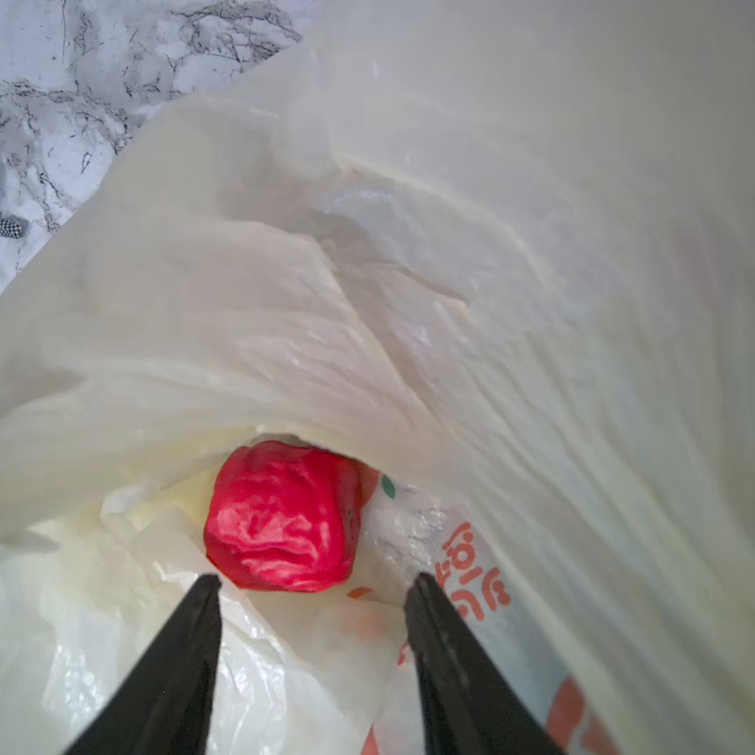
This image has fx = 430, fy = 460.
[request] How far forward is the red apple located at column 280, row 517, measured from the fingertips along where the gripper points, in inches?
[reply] 3 in.
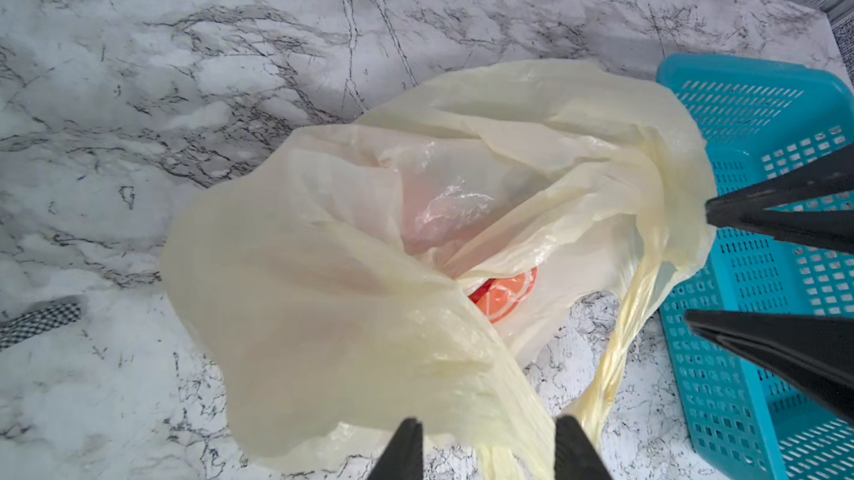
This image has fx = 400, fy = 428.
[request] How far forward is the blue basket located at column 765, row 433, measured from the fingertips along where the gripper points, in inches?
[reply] 4 in.
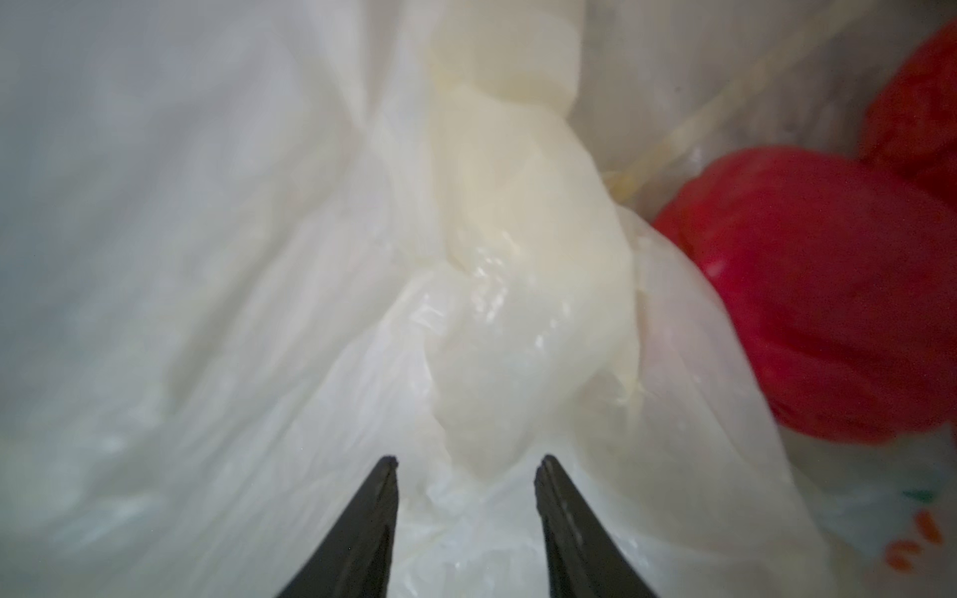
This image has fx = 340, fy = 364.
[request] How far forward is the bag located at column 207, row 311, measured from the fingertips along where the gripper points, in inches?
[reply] 4 in.
